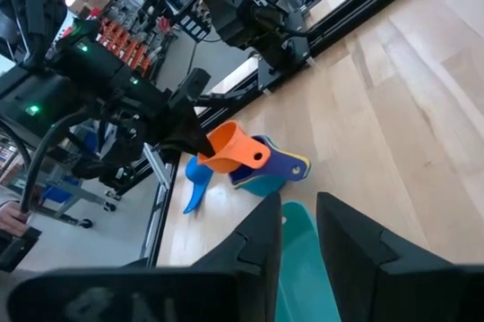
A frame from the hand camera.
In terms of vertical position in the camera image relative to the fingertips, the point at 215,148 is further up.
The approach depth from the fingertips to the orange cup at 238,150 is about 26 cm.
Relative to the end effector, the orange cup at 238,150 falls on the left.
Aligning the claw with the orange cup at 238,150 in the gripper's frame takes 5 cm left and 6 cm down.
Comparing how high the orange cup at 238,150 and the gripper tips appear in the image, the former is higher.
